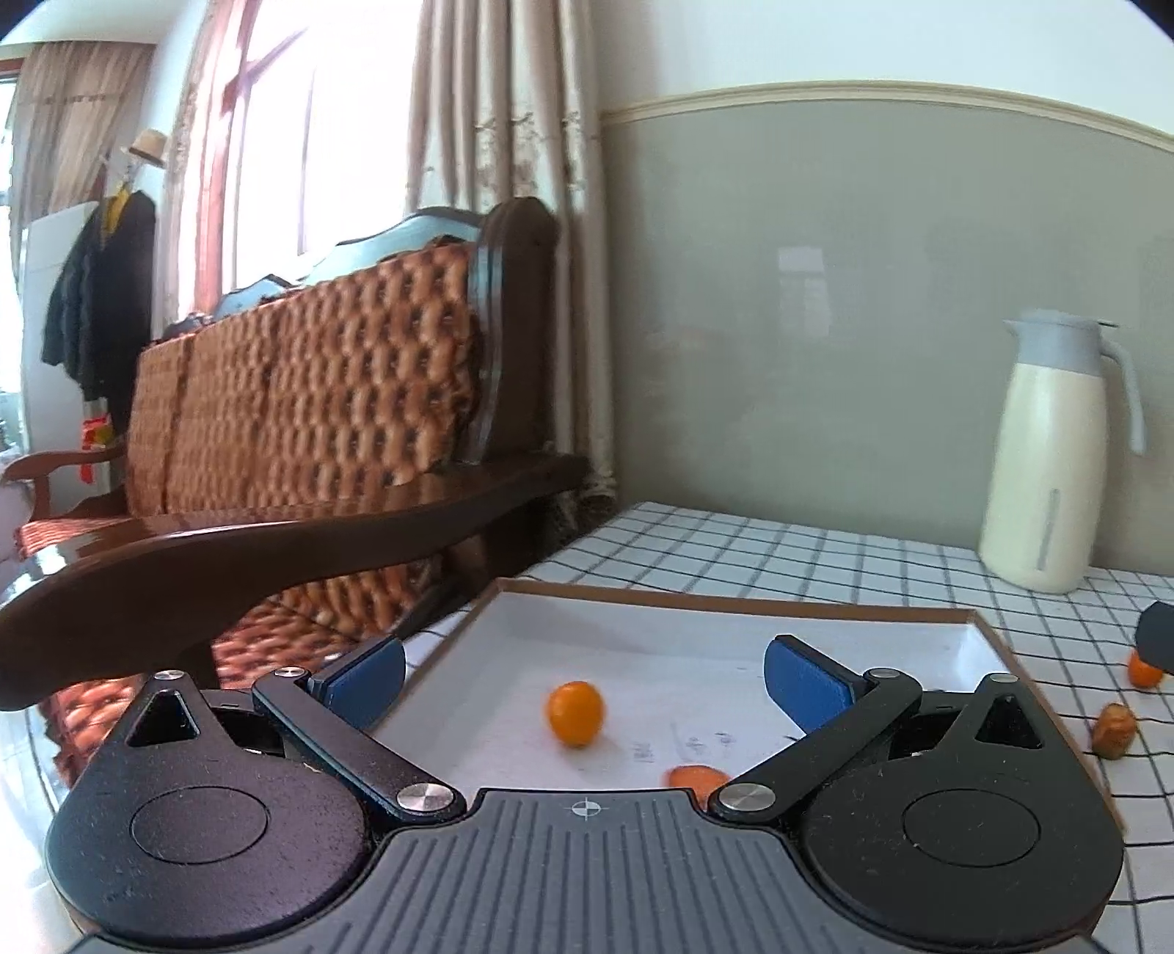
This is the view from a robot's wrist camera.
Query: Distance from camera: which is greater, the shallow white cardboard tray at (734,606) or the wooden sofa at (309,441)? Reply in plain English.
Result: Between the shallow white cardboard tray at (734,606) and the wooden sofa at (309,441), the more distant from the lens is the wooden sofa.
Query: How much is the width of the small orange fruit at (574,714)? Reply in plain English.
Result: The physical width of the small orange fruit at (574,714) comes out to 3.1 cm.
